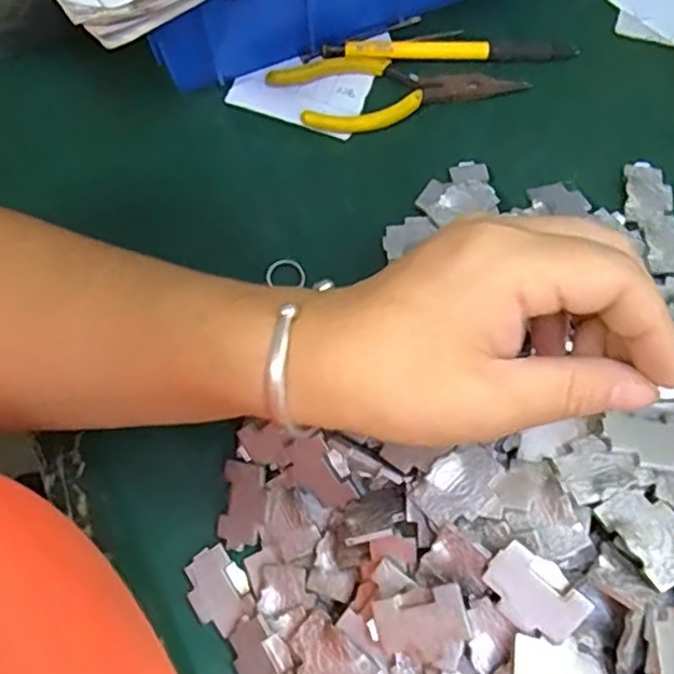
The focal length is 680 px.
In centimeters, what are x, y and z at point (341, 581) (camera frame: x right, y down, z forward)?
(0.2, 10.5, 29.2)

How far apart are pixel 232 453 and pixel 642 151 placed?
27.0cm

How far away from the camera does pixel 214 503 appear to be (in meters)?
0.312

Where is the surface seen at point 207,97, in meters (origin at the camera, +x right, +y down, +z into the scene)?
(-0.074, -0.136, 0.380)

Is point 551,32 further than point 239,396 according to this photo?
Yes

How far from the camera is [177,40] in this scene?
0.338 meters

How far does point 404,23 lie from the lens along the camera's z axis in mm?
386

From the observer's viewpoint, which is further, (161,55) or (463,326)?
(161,55)

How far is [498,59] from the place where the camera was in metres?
0.377

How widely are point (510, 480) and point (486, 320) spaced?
100mm

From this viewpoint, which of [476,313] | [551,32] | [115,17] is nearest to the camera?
[476,313]

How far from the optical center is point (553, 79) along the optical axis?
0.378 metres

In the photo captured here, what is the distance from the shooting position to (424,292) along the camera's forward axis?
0.195 metres

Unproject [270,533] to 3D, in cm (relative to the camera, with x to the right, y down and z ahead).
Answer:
(-3.0, 8.8, 30.3)

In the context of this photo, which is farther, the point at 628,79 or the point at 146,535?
the point at 628,79

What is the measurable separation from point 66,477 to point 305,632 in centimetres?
13.4

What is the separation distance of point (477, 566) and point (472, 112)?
24.2 centimetres

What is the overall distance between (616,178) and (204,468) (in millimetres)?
262

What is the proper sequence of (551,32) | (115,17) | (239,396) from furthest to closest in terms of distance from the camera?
(551,32)
(115,17)
(239,396)

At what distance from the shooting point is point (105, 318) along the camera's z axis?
233 millimetres

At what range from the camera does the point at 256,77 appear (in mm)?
381

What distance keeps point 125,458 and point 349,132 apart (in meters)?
0.208

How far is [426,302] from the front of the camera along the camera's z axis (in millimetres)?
194
